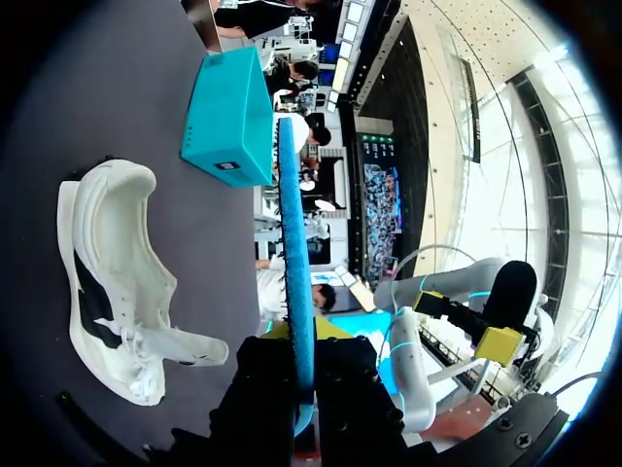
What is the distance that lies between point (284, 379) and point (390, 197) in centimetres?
725.4

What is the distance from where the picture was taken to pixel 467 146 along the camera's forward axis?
3.741 m

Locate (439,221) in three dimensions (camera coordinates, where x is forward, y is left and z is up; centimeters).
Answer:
(485.9, -361.6, 47.0)

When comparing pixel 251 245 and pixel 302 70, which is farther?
pixel 302 70

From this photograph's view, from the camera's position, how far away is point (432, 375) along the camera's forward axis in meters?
1.452

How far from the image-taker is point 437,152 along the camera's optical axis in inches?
180.56

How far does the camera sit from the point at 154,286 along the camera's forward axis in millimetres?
161

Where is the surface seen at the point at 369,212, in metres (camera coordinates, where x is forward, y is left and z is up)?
(6.764, -2.069, 0.876)

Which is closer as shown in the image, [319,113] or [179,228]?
[179,228]

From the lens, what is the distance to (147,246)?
16.0cm

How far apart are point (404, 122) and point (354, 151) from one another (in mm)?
2171

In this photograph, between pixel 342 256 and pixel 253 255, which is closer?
pixel 253 255

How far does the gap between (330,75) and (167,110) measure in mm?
8081

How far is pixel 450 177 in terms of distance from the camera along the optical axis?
4550mm

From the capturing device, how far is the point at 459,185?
14.214 ft

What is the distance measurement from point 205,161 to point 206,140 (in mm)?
59

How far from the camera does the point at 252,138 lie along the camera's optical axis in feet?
2.251

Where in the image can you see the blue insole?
(293,215)
